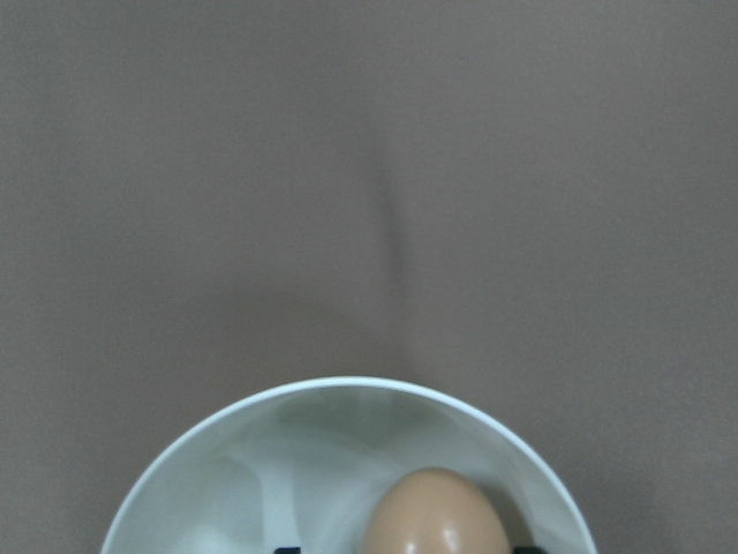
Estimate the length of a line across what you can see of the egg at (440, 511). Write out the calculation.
True span ≈ 3.3 cm
Edges: (374, 511), (495, 511)
Span in pixels = 495 − 374 = 121 px
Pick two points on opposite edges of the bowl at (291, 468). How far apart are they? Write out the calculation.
True span ≈ 9.6 cm
Edges: (150, 465), (547, 465)
Span in pixels = 547 − 150 = 397 px
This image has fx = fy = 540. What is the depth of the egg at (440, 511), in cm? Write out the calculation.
Distance from the camera = focal length × true span / span in pixels = 540 × 3.3 / 121 = 14.7 cm
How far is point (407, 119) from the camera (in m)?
0.168
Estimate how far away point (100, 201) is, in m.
0.167
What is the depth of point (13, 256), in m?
0.168
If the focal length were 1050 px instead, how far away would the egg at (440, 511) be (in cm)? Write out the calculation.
Distance from the camera = focal length × true span / span in pixels = 1050 × 3.3 / 121 = 28.6 cm
